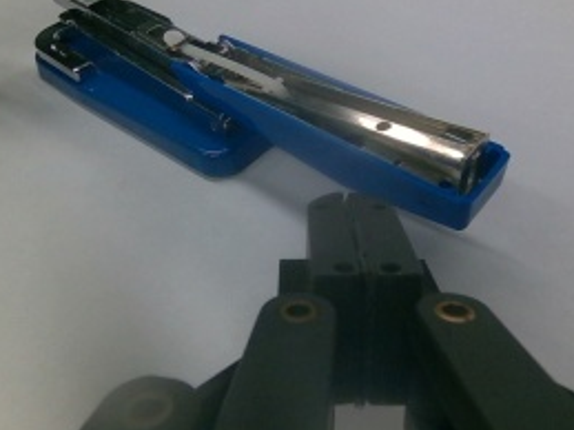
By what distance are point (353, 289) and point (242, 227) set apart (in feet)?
0.30

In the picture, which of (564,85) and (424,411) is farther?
(564,85)

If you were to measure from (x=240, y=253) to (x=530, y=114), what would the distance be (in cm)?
12.3

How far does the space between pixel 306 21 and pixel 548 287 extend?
0.568ft

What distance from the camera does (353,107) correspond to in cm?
13.7

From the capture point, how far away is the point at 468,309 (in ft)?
0.21

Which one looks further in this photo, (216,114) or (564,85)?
(564,85)

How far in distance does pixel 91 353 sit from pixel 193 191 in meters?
0.06

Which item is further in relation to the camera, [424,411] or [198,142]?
[198,142]

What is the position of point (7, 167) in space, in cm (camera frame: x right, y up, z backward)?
(-10.9, 1.9, -19.0)

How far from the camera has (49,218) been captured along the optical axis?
0.558ft

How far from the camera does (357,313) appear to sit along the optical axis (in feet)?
0.23

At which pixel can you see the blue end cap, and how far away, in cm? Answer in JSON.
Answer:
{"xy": [477, 189], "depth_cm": 11.5}

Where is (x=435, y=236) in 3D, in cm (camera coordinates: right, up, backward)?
(4.6, -0.7, -14.9)

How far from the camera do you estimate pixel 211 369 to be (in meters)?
0.13

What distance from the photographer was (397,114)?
0.427ft

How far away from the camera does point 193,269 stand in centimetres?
15.0

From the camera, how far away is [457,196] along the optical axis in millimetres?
115
